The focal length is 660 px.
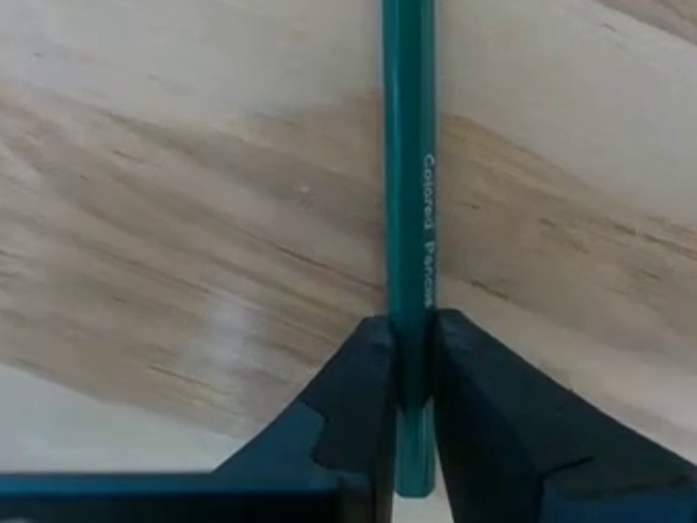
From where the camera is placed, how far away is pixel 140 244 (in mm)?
107

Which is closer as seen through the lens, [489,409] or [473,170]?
[489,409]

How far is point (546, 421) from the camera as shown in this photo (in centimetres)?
6.8

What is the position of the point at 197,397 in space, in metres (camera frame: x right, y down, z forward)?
(-0.025, 0.023, 0.113)

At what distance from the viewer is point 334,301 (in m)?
0.11

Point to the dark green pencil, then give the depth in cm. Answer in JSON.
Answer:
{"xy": [405, 119], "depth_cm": 9.7}

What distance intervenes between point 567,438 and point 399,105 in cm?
5.3

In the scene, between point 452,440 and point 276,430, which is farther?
point 452,440

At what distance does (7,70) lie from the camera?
10.1 centimetres

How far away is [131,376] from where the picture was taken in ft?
0.37

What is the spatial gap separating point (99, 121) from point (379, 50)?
0.147 feet

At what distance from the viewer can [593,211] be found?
10.4cm

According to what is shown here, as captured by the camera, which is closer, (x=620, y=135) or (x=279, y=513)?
(x=279, y=513)

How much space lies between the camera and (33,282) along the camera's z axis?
0.357 ft

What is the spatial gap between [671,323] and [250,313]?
0.225 feet

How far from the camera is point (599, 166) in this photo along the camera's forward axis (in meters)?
0.10

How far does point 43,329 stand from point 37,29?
0.05m

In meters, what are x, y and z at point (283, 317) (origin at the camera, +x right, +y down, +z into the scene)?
(-0.011, 0.009, 0.109)
